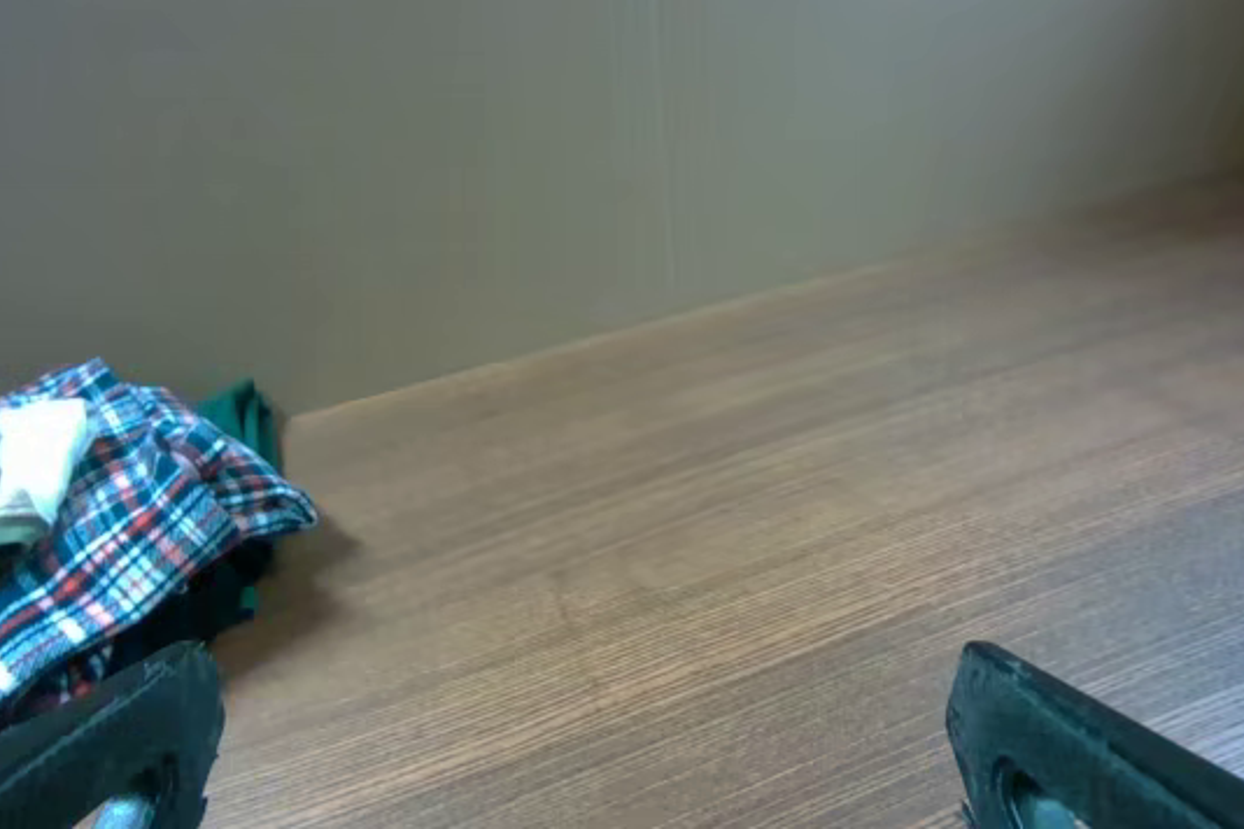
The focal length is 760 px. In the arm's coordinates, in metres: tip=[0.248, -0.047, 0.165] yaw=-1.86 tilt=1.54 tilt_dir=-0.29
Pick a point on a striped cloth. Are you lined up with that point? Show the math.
Striped cloth: pixel (173, 494)
Where the gripper would land if it went straight down: below the picture
Offset right in the picture ≈ -0.202 m
Offset up in the picture ≈ 0.214 m
Picture right, in the arm's axes = (cos(yaw), sin(yaw)) = (cos(-1.86), sin(-1.86)) = (-0.285, -0.958)
Picture up, in the arm's axes = (-sin(yaw), cos(yaw)) = (0.958, -0.285)
Move = offset right * picture right + offset up * picture up = -0.202 * (-0.285, -0.958) + 0.214 * (0.958, -0.285) = (0.263, 0.133) m
Target = tip + move = (0.248, -0.047) + (0.263, 0.133) = (0.511, 0.086) m
Distance to move = sqrt(0.263^2 + 0.133^2) = 0.295 m
Lined up (within 0.02 m)? 0.295 >= 0.02, so no
